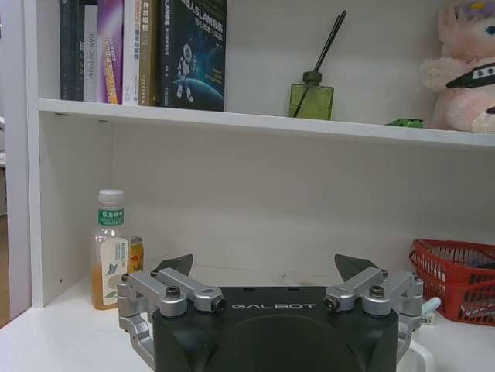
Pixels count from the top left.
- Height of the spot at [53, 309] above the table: 0.0 centimeters.
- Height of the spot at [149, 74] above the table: 39.8 centimeters.
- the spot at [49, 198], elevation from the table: 18.4 centimeters.
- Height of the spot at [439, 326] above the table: 0.0 centimeters.
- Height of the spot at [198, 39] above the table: 48.4 centimeters.
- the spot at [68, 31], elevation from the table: 45.9 centimeters.
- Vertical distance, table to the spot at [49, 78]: 37.7 centimeters.
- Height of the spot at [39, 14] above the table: 46.4 centimeters.
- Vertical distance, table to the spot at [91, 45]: 44.5 centimeters.
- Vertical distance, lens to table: 29.9 centimeters.
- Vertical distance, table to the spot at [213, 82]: 41.8 centimeters.
